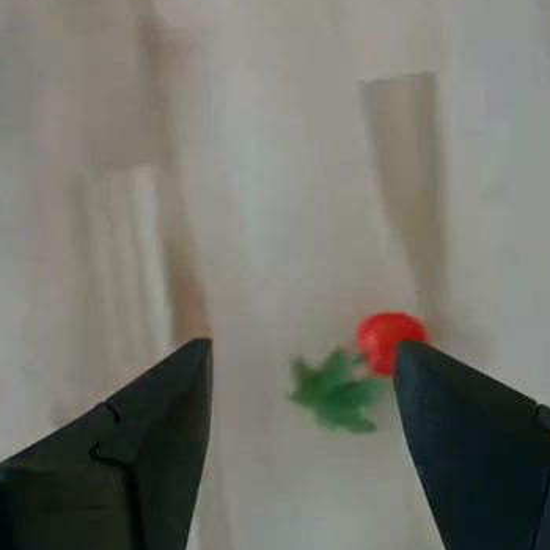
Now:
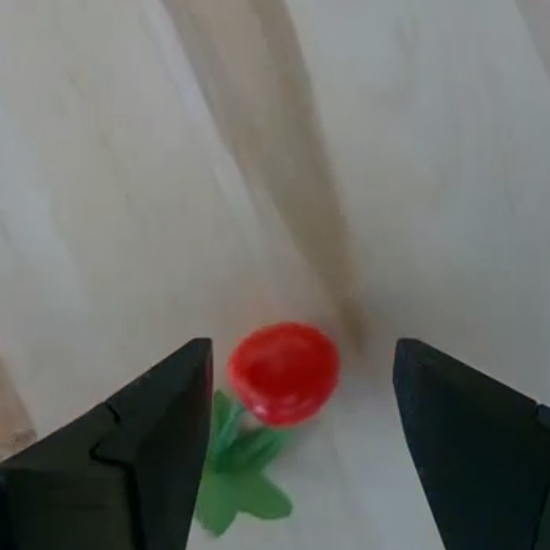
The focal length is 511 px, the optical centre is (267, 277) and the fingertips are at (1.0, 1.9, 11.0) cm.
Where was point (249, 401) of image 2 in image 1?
[365, 357]
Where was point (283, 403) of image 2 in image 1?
[387, 360]
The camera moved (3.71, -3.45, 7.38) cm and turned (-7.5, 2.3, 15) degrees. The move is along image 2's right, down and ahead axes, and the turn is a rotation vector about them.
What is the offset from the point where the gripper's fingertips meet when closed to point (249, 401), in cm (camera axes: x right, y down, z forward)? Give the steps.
Match in image 1: (365, 357)
Lens distortion: small
Corrected for the turn = (365, 357) rotated by (7.5, -2.3, -15) degrees = (352, 265)
Shift in y = 265 − 401 = -136 px
Pixels from centre = 265 − 277 = -12 px
Depth = (focal length × move down − pixels from centre × move ahead) / shift = (511 × (-3.45) − (-12) × 7.38) / (-136) = (-1762.95 − (-88.56)) / (-136) = -1674.39 / (-136) = 12.3 cm
Right of the camera = (x − centre x) × depth / focal length = (249 − 267) × 12.3 / 511 = -0.4 cm
Down from the camera = (y − centre y) × depth / focal length = (401 − 277) × 12.3 / 511 = 3.0 cm
From the fingertips = (right, down, depth) − fingertips = (-0.4, 3.0, 12.3) − (1.0, 1.9, 11.0) = (-1.4, 1.1, 1.3) cm
Is that point where the fingertips would close? maybe
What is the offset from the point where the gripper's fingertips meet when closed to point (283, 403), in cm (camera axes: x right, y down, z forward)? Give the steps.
Match in image 1: (387, 360)
Lens distortion: small
Corrected for the turn = (387, 360) rotated by (7.5, -2.3, -15) degrees = (373, 262)
Shift in y = 262 − 403 = -141 px
Pixels from centre = 262 − 277 = -15 px
Depth = (focal length × move down − pixels from centre × move ahead) / shift = (511 × (-3.45) − (-15) × 7.38) / (-141) = (-1762.95 − (-110.7)) / (-141) = -1652.25 / (-141) = 11.7 cm
Right of the camera = (x − centre x) × depth / focal length = (283 − 267) × 11.7 / 511 = 0.4 cm
Down from the camera = (y − centre y) × depth / focal length = (403 − 277) × 11.7 / 511 = 2.9 cm
From the fingertips = (right, down, depth) − fingertips = (0.4, 2.9, 11.7) − (1.0, 1.9, 11.0) = (-0.6, 1.0, 0.7) cm
Is that point where the fingertips would close? maybe
